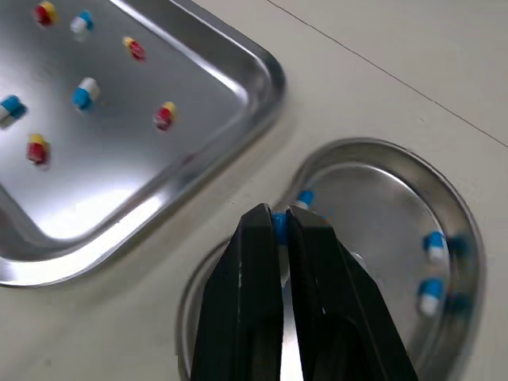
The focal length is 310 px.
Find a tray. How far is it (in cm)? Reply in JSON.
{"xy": [382, 198], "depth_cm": 20.4}
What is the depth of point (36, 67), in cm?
23.4
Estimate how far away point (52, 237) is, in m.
0.169
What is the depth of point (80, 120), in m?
0.214
